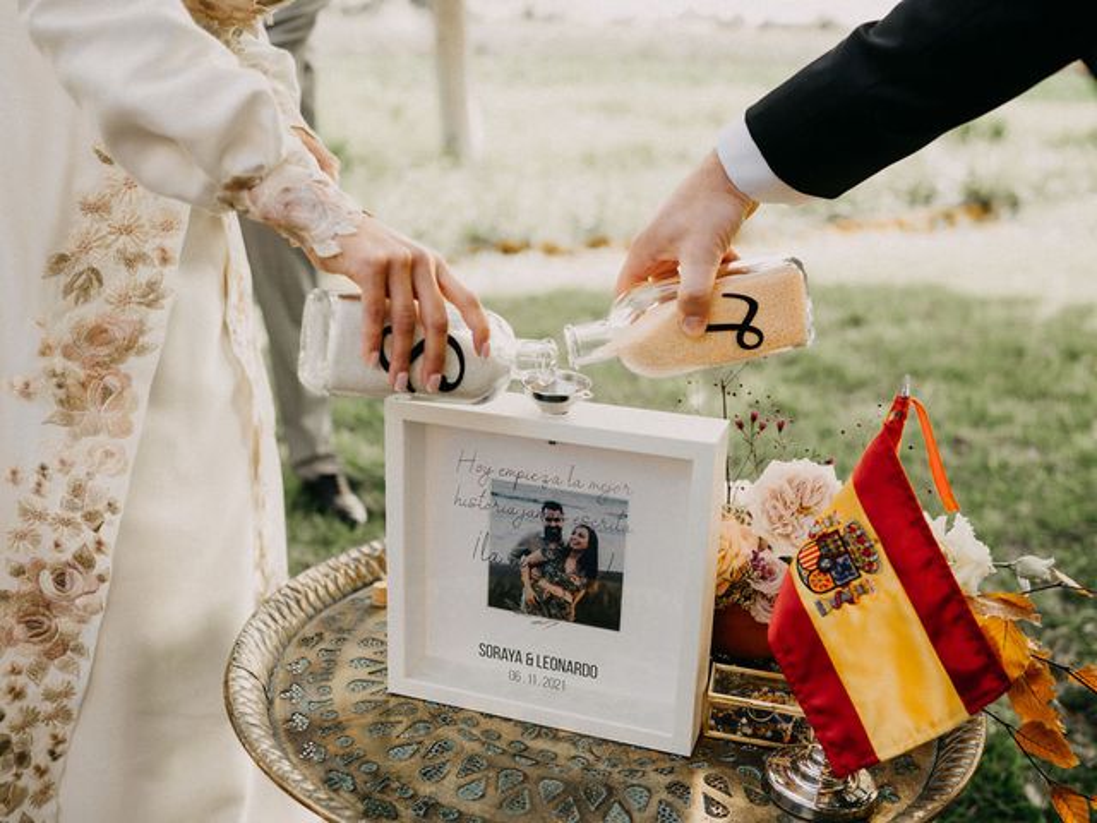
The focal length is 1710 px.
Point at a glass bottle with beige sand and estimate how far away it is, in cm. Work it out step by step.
Pixel: (729, 331)
Edge pixels: (568, 350), (809, 299)
Span in the image = sqrt((809 - 568)^2 + (350 - 299)^2) = 246 px
Physical span ≈ 17.2 cm
Distance from the camera = focal length * physical span / span in the image = 1710 * 17.2 / 246 = 119.6 cm
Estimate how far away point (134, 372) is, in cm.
128.3
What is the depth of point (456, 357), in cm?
118.6
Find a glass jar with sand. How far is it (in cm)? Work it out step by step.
Pixel: (460, 367)
Edge pixels: (302, 343), (552, 367)
Span in the image = sqrt((552 - 302)^2 + (367 - 343)^2) = 251 px
Physical span ≈ 17.5 cm
Distance from the camera = focal length * physical span / span in the image = 1710 * 17.5 / 251 = 119.2 cm
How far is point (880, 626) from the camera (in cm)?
111.1
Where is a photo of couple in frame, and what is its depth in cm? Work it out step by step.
Pixel: (557, 554)
Edge pixels: (491, 492), (619, 606)
Span in the image = sqrt((619 - 491)^2 + (606 - 492)^2) = 171 px
Physical span ≈ 12.2 cm
Distance from the camera = focal length * physical span / span in the image = 1710 * 12.2 / 171 = 122.0 cm
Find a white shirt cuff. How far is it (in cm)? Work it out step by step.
Pixel: (753, 167)
Edge pixels: (720, 131), (791, 204)
Span in the image = sqrt((791 - 720)^2 + (204 - 131)^2) = 102 px
Physical span ≈ 7.6 cm
Distance from the camera = focal length * physical span / span in the image = 1710 * 7.6 / 102 = 127.4 cm
